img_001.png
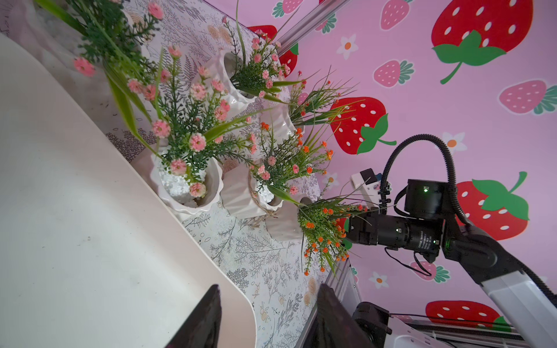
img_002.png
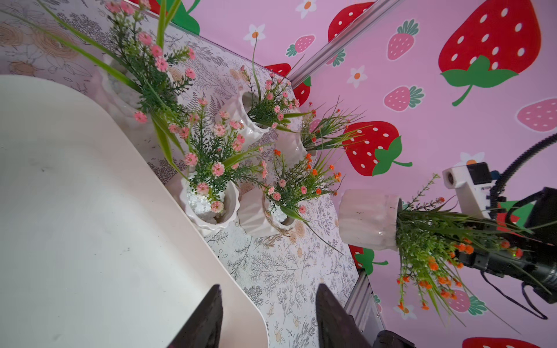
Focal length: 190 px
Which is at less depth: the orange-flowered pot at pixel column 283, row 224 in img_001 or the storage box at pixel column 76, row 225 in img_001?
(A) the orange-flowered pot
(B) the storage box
B

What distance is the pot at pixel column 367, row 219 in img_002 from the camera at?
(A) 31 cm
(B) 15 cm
A

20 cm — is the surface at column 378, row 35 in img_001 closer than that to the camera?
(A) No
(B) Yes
A

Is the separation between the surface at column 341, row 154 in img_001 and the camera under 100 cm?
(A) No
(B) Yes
B

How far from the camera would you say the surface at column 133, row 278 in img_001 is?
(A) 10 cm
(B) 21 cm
B

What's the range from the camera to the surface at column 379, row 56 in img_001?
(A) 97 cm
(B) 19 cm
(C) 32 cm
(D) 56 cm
D

